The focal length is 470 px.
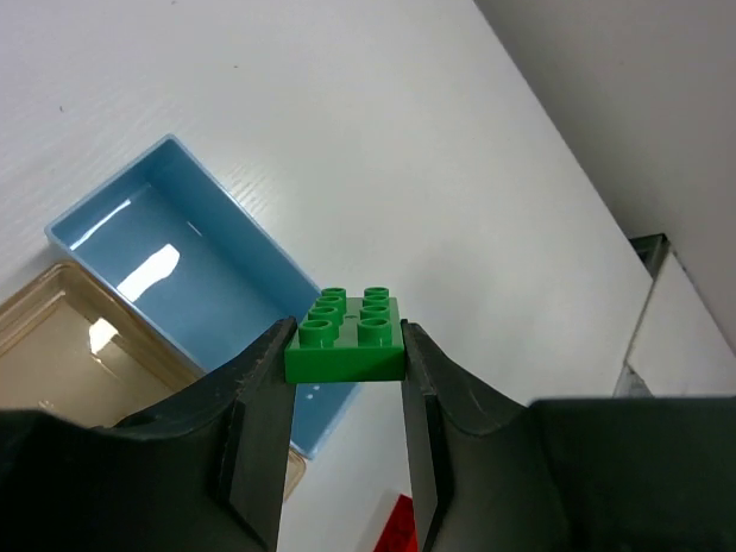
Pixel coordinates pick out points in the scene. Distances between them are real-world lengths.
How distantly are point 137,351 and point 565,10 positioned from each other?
528mm

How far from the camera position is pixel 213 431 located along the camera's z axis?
6.8 cm

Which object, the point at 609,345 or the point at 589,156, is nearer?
the point at 609,345

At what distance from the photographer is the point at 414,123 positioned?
0.41 meters

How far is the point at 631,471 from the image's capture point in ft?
0.10

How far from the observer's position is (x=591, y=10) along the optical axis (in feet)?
1.58

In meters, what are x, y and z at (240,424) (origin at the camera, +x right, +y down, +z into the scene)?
(-0.022, 0.026, 0.081)

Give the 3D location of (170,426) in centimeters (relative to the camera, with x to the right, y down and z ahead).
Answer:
(-2.9, 2.2, 6.8)

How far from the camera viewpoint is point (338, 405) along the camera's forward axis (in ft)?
0.86

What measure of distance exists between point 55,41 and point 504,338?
0.41 metres

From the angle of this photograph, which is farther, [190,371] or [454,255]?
[454,255]

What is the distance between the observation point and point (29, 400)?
24.1 centimetres

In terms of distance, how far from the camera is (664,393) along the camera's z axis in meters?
0.58

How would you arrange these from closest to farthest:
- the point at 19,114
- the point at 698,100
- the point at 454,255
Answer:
1. the point at 19,114
2. the point at 454,255
3. the point at 698,100

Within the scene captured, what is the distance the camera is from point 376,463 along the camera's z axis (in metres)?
0.35

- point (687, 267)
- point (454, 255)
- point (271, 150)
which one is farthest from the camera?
point (687, 267)

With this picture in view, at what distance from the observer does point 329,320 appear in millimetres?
139

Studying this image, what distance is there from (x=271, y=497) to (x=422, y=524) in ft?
0.12

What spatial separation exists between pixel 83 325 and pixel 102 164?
9.5 centimetres

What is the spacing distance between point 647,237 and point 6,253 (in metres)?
0.70

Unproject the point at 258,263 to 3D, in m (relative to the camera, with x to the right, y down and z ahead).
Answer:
(-0.066, -0.008, 0.283)

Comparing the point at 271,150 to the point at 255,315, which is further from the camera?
the point at 271,150

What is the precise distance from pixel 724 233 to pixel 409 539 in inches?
21.25
